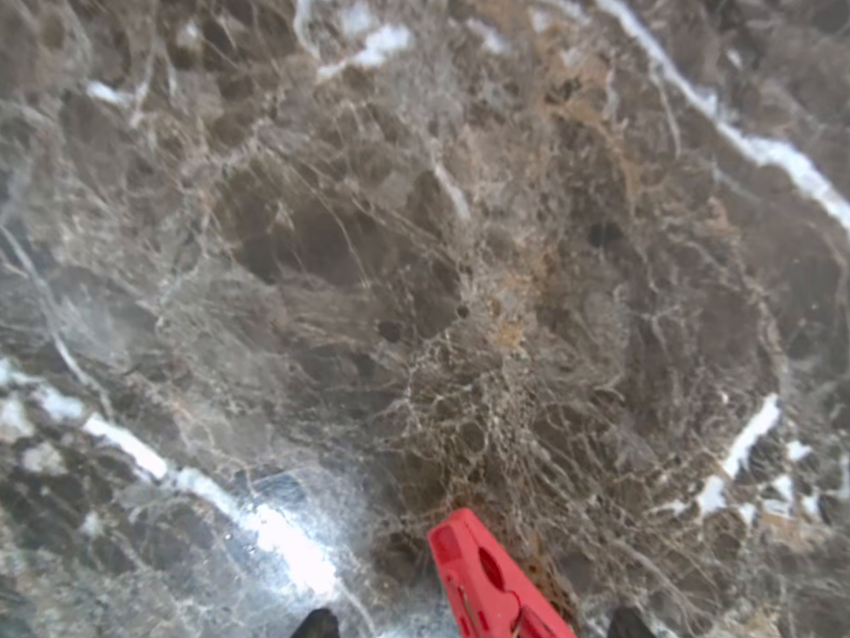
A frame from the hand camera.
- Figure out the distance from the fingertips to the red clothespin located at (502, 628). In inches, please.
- About 0.6 in.
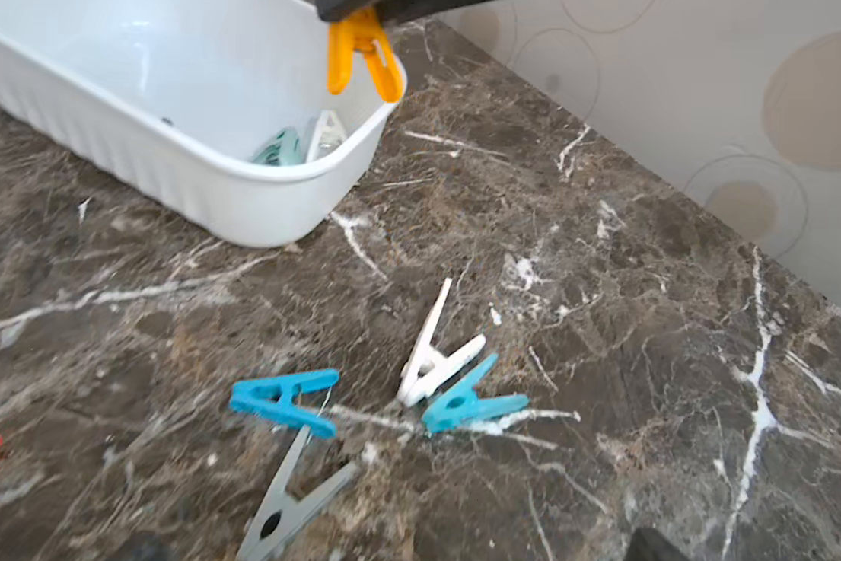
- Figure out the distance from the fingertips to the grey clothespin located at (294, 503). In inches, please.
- About 4.7 in.
